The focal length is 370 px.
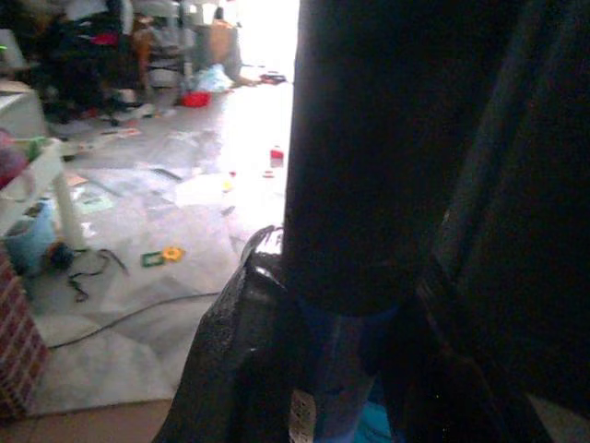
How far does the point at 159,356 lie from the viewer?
98.9 centimetres

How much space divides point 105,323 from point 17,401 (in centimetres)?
27.4

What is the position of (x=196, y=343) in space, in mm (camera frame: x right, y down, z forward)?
(-17, 22, 64)

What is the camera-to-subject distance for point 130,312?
111.0cm

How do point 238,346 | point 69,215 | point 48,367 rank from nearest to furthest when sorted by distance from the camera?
point 238,346 → point 48,367 → point 69,215

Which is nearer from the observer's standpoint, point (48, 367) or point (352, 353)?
point (352, 353)

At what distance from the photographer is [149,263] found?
51.19 inches

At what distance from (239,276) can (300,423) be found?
3.7cm

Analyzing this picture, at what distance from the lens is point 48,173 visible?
42.47 inches

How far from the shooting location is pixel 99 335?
103.3 cm

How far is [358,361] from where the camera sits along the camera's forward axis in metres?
0.074

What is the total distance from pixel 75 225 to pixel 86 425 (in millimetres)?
672

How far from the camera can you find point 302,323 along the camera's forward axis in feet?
0.221

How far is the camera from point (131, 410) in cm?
86.6

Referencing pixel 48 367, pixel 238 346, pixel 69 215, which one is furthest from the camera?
pixel 69 215

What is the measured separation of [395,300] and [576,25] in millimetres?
723

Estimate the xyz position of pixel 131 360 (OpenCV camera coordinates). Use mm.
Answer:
(-427, 376, 974)

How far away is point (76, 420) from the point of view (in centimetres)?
84.3

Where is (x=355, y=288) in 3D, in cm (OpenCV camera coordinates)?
(1.0, 1.2, 6.4)

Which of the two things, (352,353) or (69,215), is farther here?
(69,215)

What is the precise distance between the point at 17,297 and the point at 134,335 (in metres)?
0.310

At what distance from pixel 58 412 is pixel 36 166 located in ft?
2.033

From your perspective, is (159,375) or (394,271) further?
(159,375)
